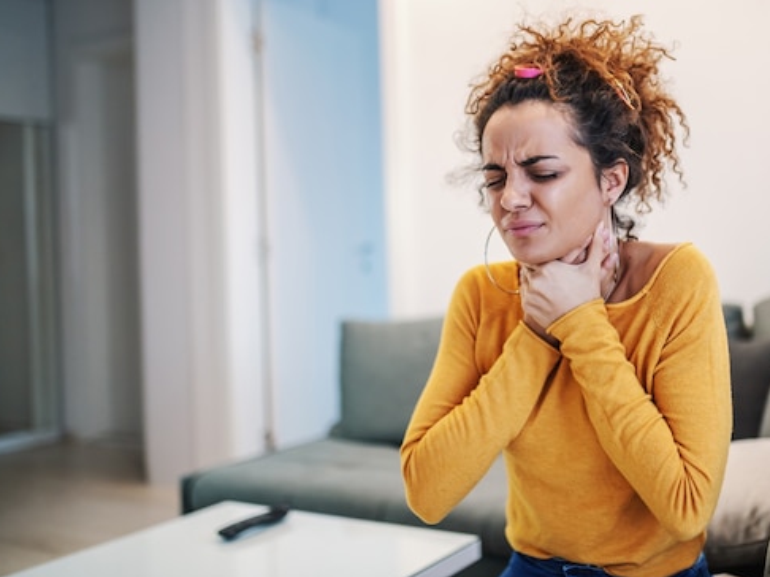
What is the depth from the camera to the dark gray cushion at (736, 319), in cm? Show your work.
Edge pixels: (730, 303), (741, 339)
True span parallel to the image plane ≈ 11.6 cm
Span in pixels = √((741 - 730)² + (339 - 303)²) = 38 px
Focal length ≈ 870 px
Depth = focal length × true span / span in pixels = 870 × 11.6 / 38 = 265.6 cm
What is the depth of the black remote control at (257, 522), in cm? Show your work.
Edge pixels: (220, 537), (289, 509)
True span parallel to the image plane ≈ 15.4 cm
Span in pixels = √((289 - 220)² + (537 - 509)²) = 74 px
Depth = focal length × true span / span in pixels = 870 × 15.4 / 74 = 181.1 cm
